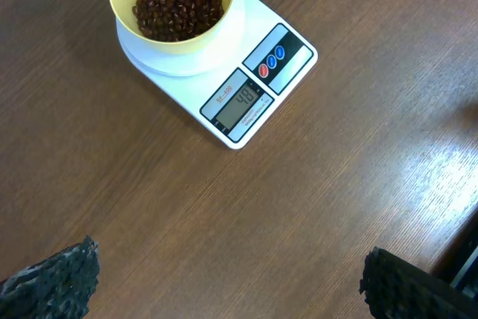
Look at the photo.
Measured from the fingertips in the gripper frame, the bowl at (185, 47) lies 0.05 m to the left, 0.05 m up and 0.22 m forward.
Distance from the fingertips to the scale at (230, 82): 0.25 m.
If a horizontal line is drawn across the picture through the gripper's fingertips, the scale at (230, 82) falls above it.
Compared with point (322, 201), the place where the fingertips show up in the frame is lower.
